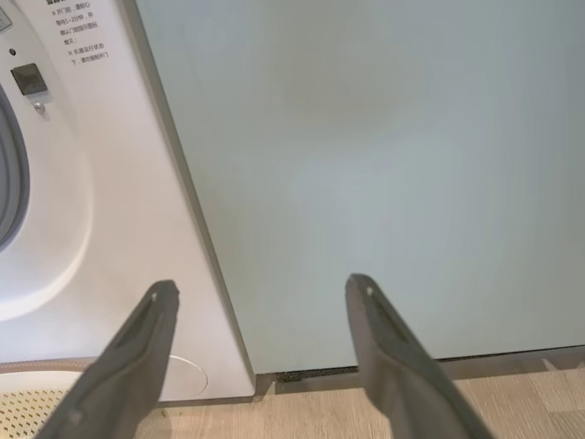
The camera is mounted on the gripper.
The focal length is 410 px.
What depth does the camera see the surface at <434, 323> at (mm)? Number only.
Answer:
479
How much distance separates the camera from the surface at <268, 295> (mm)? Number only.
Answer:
443
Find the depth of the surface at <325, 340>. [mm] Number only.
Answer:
491
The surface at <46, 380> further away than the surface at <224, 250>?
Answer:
Yep
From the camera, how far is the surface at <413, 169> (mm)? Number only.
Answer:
360
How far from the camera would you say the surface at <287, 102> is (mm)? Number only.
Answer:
321
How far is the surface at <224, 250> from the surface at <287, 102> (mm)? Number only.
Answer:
160
